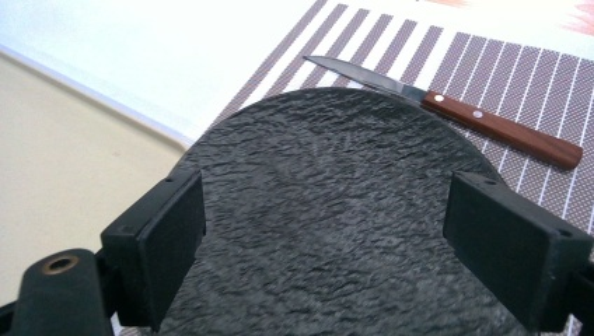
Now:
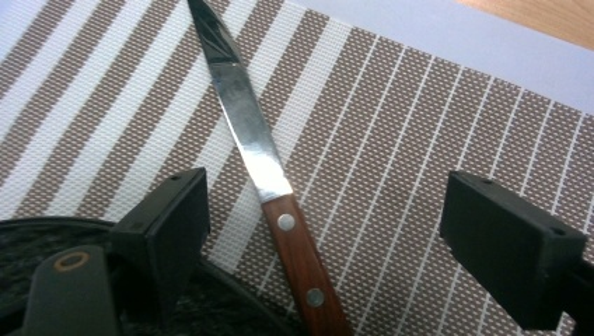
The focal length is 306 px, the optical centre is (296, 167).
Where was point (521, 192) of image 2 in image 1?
[568, 99]
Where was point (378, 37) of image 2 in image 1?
[472, 35]
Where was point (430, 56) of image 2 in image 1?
[503, 42]
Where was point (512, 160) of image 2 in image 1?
[559, 86]
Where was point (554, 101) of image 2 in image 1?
[581, 60]
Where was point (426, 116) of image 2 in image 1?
[504, 68]
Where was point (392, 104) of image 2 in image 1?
[484, 64]
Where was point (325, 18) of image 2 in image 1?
[440, 31]
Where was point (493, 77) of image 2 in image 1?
[541, 51]
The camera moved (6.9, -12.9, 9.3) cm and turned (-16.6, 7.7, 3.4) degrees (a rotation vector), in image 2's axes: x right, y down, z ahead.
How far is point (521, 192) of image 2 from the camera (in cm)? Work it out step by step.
In image 1: (568, 99)
Lens distortion: small
Corrected for the turn = (568, 99) rotated by (16.6, -7.7, -3.4) degrees = (521, -6)
Disparity in y = -6 - 192 = -198 px
Pixels from centre = -6 - 167 = -173 px
Depth = (focal length * move down - pixels from centre * move ahead) / disparity = (306 * (-12.9) - (-173) * 9.3) / (-198) = (-3947.4 - (-1608.9)) / (-198) = -2338.5 / (-198) = 11.8 cm
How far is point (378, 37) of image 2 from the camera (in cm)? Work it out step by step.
In image 1: (472, 35)
Lens distortion: small
Corrected for the turn = (472, 35) rotated by (16.6, -7.7, -3.4) degrees = (437, -85)
Disparity in y = -85 - 37 = -122 px
Pixels from centre = -85 - 167 = -252 px
Depth = (focal length * move down - pixels from centre * move ahead) / disparity = (306 * (-12.9) - (-252) * 9.3) / (-122) = (-3947.4 - (-2343.6)) / (-122) = -1603.8 / (-122) = 13.1 cm
